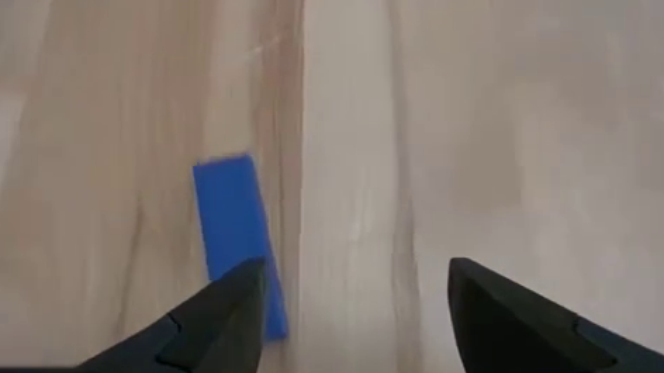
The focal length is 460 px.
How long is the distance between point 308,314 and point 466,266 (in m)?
0.095

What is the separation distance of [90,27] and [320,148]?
143 mm

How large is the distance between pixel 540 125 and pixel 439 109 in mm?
44

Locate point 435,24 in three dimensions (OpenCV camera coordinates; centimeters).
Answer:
(5.0, -7.9, 22.6)

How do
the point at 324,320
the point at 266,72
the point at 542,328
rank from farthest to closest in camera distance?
the point at 266,72, the point at 324,320, the point at 542,328

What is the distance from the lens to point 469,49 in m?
0.220

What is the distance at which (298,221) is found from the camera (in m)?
0.193

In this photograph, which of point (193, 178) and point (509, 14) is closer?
point (193, 178)

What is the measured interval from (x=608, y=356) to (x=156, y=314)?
164 millimetres

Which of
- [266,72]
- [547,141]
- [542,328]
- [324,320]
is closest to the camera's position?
[542,328]

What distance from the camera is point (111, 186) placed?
0.668 ft

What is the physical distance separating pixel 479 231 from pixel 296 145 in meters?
0.086

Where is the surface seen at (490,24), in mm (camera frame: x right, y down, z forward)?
(76, -78, 225)

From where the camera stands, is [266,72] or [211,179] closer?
[211,179]

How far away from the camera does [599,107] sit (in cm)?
20.5

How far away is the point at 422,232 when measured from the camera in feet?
0.618

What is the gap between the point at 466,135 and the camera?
20.4 cm

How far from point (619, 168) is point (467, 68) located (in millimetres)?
78

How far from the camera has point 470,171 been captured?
7.77 inches

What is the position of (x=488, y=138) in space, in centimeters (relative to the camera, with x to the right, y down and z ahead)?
(6.8, -2.1, 20.2)

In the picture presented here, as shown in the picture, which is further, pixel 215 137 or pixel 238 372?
pixel 215 137

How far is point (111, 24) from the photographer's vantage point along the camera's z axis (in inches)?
9.37

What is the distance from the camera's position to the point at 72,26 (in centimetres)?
23.9
